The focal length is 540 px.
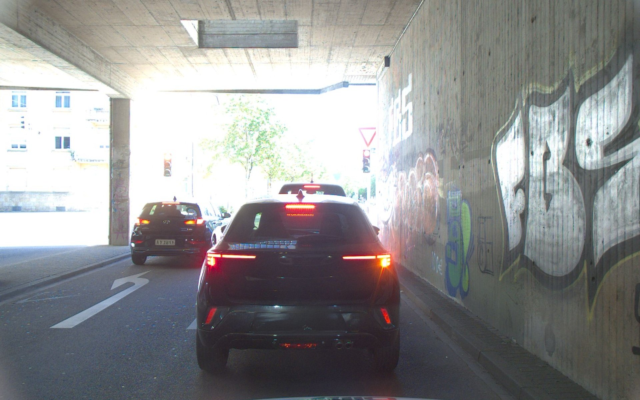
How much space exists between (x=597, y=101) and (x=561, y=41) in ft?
2.79

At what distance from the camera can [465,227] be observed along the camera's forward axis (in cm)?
742

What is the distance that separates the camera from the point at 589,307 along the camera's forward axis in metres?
4.21

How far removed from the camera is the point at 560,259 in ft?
15.3

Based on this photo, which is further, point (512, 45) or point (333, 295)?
point (512, 45)

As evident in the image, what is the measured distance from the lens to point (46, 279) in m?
9.21

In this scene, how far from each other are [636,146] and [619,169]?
0.25m

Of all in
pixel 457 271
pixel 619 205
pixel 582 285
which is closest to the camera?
pixel 619 205

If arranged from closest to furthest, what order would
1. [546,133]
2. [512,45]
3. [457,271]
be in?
[546,133]
[512,45]
[457,271]

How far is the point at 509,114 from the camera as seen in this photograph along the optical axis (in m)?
5.85

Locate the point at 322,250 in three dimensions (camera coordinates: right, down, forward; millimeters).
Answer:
(-19, 417, 4421)

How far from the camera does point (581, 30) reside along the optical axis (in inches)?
170

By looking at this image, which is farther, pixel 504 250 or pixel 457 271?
pixel 457 271

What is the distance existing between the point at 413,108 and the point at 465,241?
421 centimetres

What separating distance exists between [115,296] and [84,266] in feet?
11.0

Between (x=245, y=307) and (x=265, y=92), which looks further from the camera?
(x=265, y=92)

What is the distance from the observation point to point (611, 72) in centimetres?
392

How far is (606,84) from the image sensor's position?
156 inches

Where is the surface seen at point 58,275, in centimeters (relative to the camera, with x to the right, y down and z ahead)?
(-486, 136, 980)

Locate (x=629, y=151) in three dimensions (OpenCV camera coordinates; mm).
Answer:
(2079, -293, 3684)

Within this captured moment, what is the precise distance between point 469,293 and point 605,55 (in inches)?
154

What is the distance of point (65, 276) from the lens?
384 inches

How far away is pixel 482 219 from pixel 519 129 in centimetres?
145
